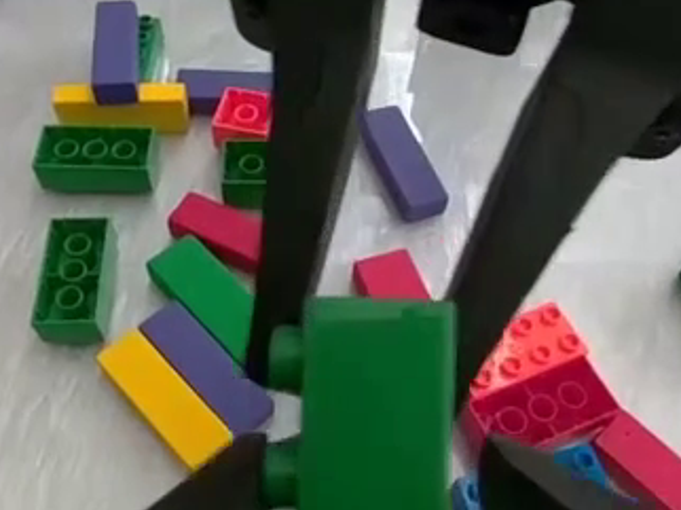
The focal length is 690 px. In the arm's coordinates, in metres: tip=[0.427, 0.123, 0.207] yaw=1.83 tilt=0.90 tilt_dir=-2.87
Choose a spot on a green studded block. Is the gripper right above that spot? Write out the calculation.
Green studded block: at (369, 422)
Spot straight below the gripper: (367, 470)
Error right in the picture ≈ -0.001 m
Error up in the picture ≈ -0.001 m
Picture right, in the arm's axes = (cos(yaw), sin(yaw)) = (cos(1.83), sin(1.83)) = (-0.256, 0.967)
Picture up, in the arm's axes = (-sin(yaw), cos(yaw)) = (-0.967, -0.256)
Move = error right × picture right + error up × picture up = -0.001 × (-0.256, 0.967) + (-0.001) × (-0.967, -0.256) = (0.001, -0.001) m
New position = tip + move = (0.427, 0.123) + (0.001, -0.001) = (0.428, 0.122) m
Length of the move = √(0.001² + (-0.001)²) = 0.001 m
Lined up (within 0.02 m)? 0.001 < 0.02, so yes
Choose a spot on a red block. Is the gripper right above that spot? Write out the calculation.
Red block: at (546, 381)
Spot straight below the gripper: (367, 470)
Error right in the picture ≈ 0.102 m
Error up in the picture ≈ 0.116 m
Picture right, in the arm's axes = (cos(yaw), sin(yaw)) = (cos(1.83), sin(1.83)) = (-0.256, 0.967)
Picture up, in the arm's axes = (-sin(yaw), cos(yaw)) = (-0.967, -0.256)
Move = error right × picture right + error up × picture up = 0.102 × (-0.256, 0.967) + 0.116 × (-0.967, -0.256) = (-0.138, 0.069) m
New position = tip + move = (0.427, 0.123) + (-0.138, 0.069) = (0.289, 0.192) m
Length of the move = √((-0.138)² + 0.069²) = 0.154 m
Lined up (within 0.02 m)? 0.154 ≥ 0.02, so no
